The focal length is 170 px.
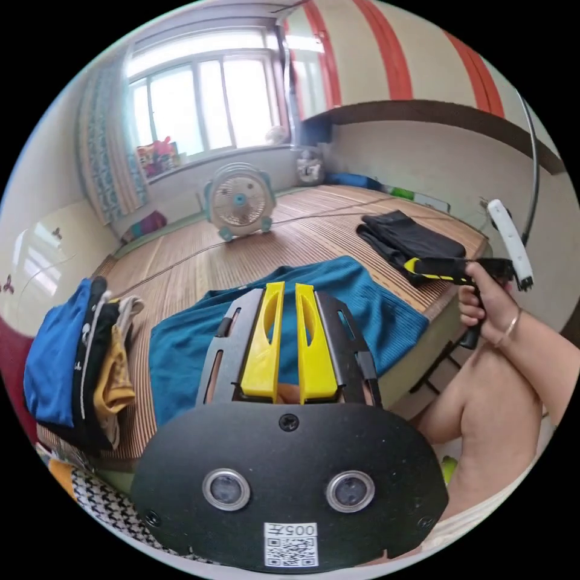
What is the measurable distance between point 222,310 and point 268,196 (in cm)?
53.5

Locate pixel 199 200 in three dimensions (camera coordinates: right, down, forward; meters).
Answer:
(-0.873, -0.879, 1.333)

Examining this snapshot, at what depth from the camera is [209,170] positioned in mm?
1218

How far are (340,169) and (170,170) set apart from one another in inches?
67.66

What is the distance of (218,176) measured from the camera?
57.0cm

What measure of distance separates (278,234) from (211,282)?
351 mm

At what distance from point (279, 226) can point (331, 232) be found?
0.25 meters

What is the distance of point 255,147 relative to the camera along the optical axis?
50.70 inches

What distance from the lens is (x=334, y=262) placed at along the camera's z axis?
18.25 inches

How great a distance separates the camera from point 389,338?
0.29 m

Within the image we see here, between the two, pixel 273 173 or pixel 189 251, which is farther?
pixel 273 173

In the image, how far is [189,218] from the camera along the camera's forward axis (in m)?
1.28

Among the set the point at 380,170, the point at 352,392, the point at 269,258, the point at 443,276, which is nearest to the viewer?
the point at 352,392

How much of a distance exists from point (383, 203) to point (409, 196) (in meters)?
0.48

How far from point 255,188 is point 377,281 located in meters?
0.60

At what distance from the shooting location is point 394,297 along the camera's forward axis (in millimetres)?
336

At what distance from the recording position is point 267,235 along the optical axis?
0.70 metres

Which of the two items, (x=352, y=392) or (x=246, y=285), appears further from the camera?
(x=246, y=285)

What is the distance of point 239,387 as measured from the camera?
0.06m

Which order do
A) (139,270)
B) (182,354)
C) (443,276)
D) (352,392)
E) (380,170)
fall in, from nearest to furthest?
(352,392), (182,354), (443,276), (139,270), (380,170)

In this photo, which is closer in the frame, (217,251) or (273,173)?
(217,251)

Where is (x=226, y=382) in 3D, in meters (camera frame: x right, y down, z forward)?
(-0.027, 0.037, 0.062)

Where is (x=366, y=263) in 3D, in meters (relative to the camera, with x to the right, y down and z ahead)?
(0.223, -0.092, 0.478)
